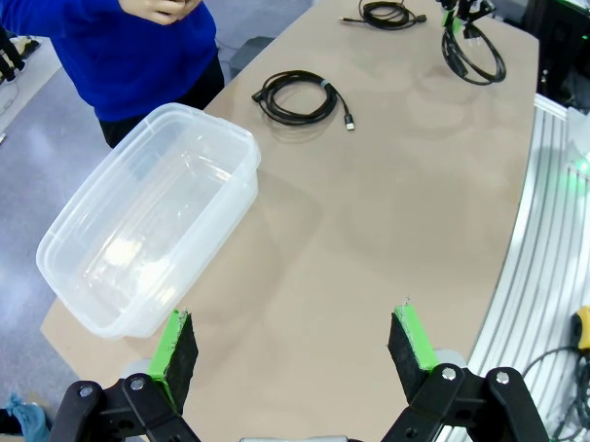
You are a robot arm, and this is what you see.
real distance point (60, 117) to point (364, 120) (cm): 252.8
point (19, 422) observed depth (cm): 101.6
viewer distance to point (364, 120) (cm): 60.6
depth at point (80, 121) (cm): 210.3
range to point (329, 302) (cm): 46.4
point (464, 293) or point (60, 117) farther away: point (60, 117)
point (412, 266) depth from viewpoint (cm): 47.4
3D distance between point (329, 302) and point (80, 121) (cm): 240.4
